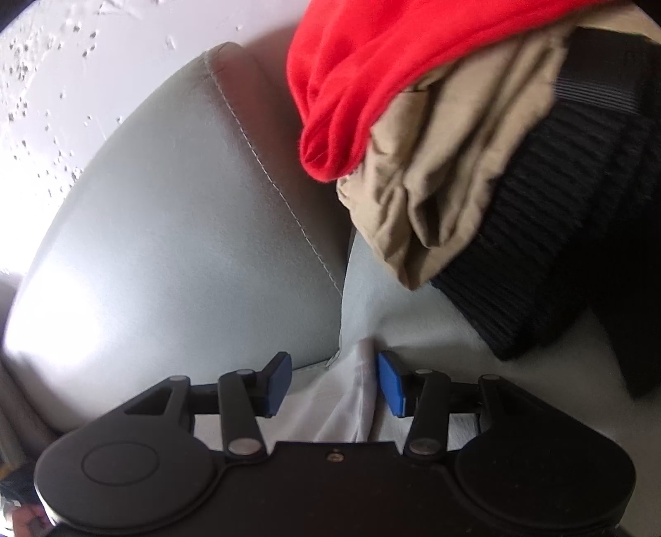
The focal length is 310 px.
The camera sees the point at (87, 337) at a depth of 28.8 cm.
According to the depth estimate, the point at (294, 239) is 21.0 cm from the camera.
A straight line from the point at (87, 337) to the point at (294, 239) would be 31.1 cm long.
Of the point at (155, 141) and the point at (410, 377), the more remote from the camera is the point at (155, 141).
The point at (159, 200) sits 20.4 cm from the camera.
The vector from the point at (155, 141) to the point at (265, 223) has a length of 11.2 cm.
